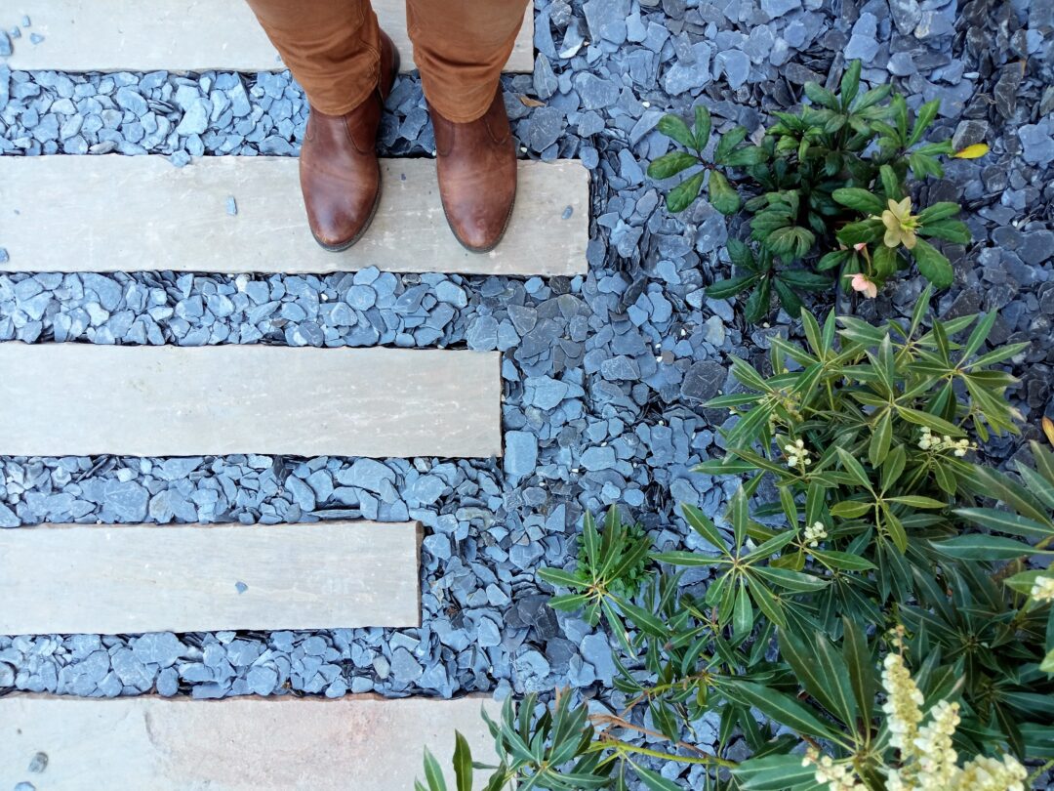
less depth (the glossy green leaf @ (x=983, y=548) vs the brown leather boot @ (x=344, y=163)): The glossy green leaf
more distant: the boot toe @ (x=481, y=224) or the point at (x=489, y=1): The boot toe @ (x=481, y=224)
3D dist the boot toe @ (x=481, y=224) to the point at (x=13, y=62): 2.3 feet
